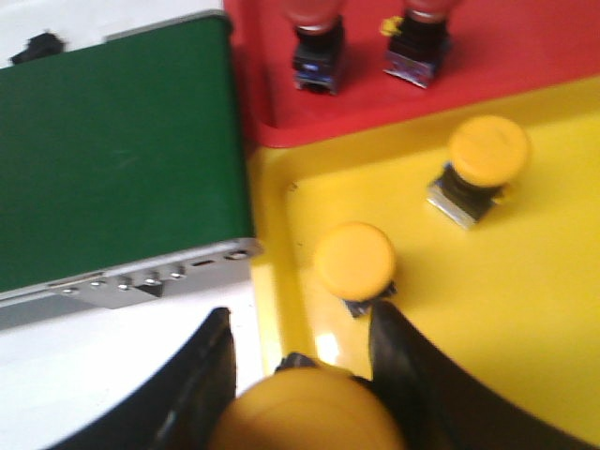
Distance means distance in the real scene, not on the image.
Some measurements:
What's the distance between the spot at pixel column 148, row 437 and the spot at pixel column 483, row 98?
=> 27.7 cm
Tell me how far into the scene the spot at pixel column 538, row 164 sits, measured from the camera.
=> 29.7 cm
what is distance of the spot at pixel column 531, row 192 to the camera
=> 29.1 cm
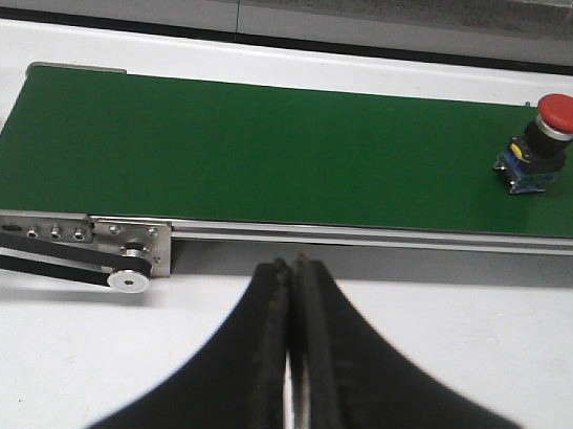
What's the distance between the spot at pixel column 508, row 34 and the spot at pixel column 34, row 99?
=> 51.1 cm
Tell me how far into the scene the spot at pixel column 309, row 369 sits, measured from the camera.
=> 7.9 cm
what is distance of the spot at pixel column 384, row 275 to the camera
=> 42.7 cm
